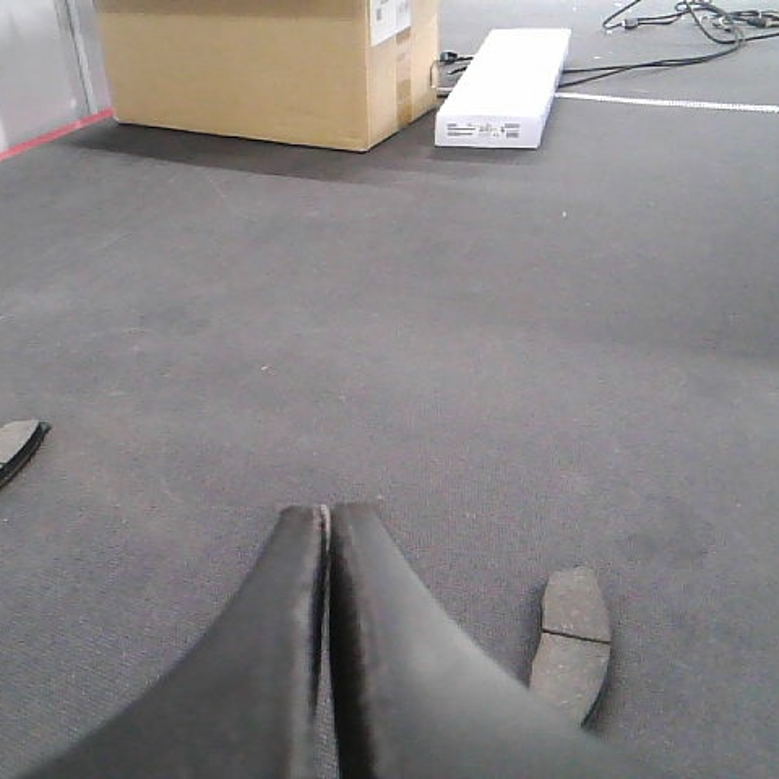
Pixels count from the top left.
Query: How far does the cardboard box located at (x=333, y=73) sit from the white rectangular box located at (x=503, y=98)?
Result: The estimated distance from the cardboard box located at (x=333, y=73) to the white rectangular box located at (x=503, y=98) is 24.4 centimetres.
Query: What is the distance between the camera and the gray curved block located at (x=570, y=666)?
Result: Relative to the camera, the gray curved block located at (x=570, y=666) sits at a depth of 37.6 centimetres.
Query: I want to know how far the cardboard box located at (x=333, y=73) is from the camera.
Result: Relative to the camera, the cardboard box located at (x=333, y=73) sits at a depth of 105.8 centimetres.
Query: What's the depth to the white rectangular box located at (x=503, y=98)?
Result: The white rectangular box located at (x=503, y=98) sits 111.5 centimetres from the camera.
